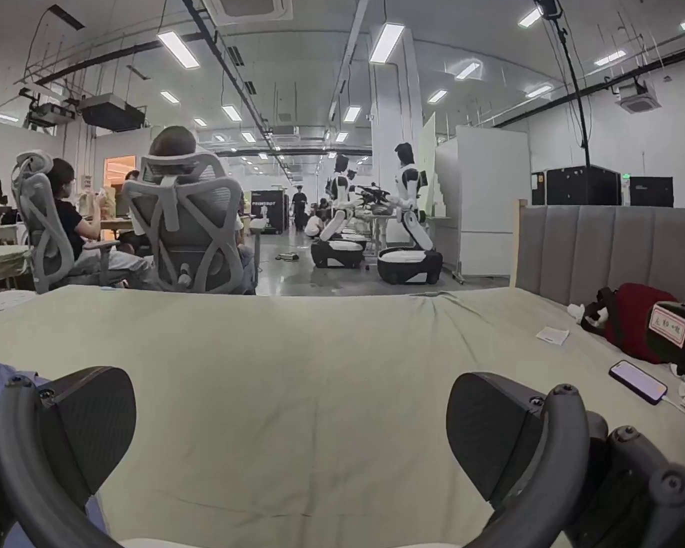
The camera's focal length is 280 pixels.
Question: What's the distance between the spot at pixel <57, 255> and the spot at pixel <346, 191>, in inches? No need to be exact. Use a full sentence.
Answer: A string stretched from the spot at pixel <57, 255> to the spot at pixel <346, 191> would measure 129 inches.

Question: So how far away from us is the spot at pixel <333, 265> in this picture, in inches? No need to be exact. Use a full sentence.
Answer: From the lens, the spot at pixel <333, 265> is about 152 inches away.

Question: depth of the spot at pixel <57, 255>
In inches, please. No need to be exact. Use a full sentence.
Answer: The camera is separated from the spot at pixel <57, 255> by 37 inches.

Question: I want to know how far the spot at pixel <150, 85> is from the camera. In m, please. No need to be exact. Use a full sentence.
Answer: From the viewpoint of this photo, the spot at pixel <150, 85> is 4.76 metres away.

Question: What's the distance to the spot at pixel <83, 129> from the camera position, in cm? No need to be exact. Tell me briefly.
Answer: The depth of the spot at pixel <83, 129> is 423 centimetres.

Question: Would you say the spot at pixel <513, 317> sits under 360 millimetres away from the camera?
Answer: No.

